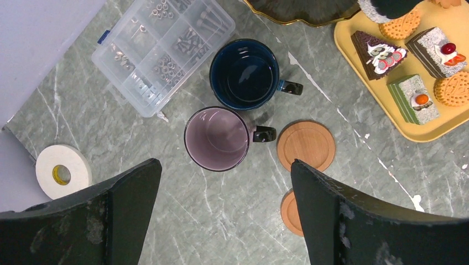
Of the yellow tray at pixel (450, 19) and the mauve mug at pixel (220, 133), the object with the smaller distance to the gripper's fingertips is the mauve mug.
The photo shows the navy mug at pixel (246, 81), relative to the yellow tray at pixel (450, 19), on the left.
